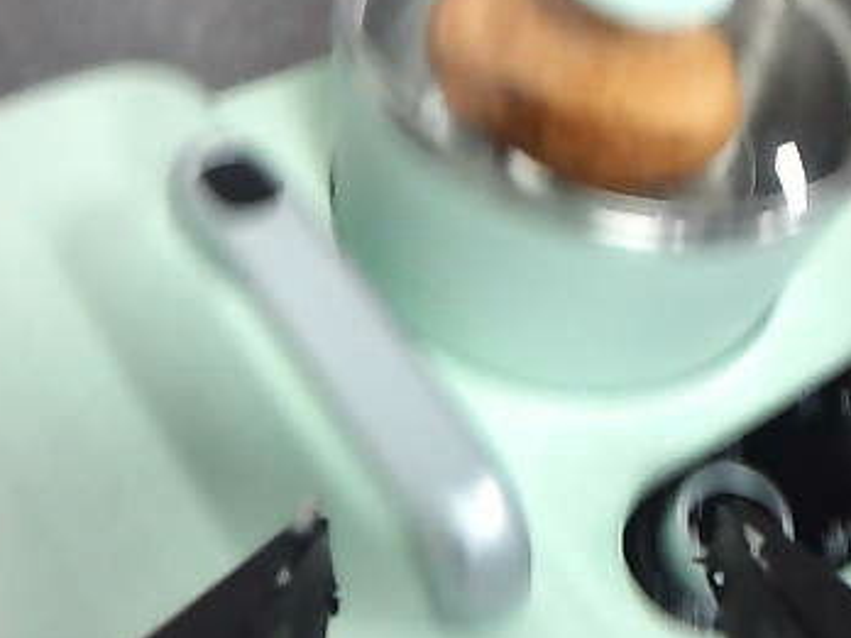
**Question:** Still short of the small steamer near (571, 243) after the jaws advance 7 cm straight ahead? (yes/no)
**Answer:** Yes.

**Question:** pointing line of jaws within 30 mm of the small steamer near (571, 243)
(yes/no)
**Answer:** Yes.

